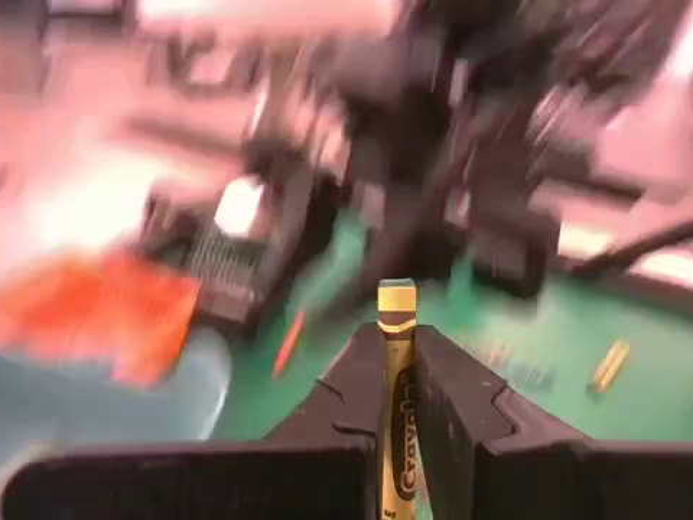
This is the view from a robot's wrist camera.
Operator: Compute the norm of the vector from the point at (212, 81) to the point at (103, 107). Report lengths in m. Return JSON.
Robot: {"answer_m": 1.11}
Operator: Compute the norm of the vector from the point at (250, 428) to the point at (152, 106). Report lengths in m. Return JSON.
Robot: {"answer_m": 3.96}
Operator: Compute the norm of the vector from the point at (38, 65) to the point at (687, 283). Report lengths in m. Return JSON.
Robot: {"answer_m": 4.77}
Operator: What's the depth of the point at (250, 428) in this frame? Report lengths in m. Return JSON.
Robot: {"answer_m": 0.37}
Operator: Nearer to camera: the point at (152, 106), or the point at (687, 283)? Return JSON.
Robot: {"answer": "point at (687, 283)"}
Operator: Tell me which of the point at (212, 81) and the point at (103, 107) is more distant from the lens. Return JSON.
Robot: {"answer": "point at (212, 81)"}
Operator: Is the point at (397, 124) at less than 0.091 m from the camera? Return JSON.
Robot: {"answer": false}
